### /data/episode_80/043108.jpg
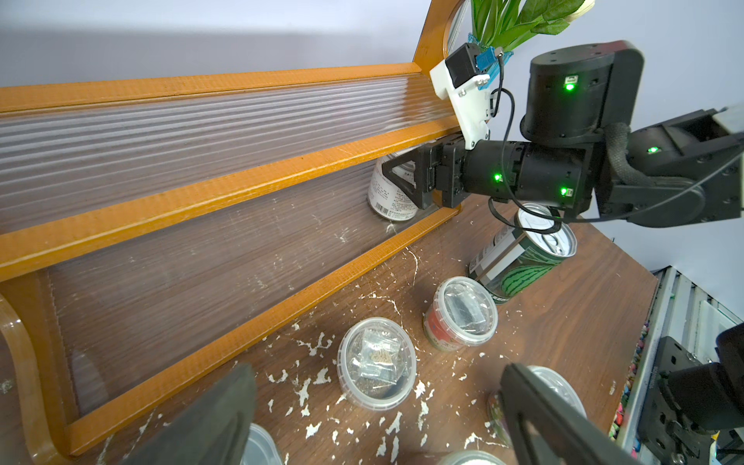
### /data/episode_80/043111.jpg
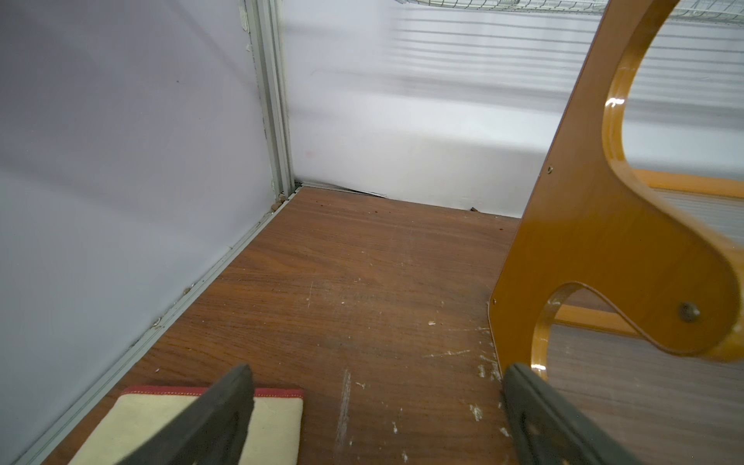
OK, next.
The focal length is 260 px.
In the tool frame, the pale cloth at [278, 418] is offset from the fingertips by 0.07 m left, 0.11 m down and 0.05 m forward.
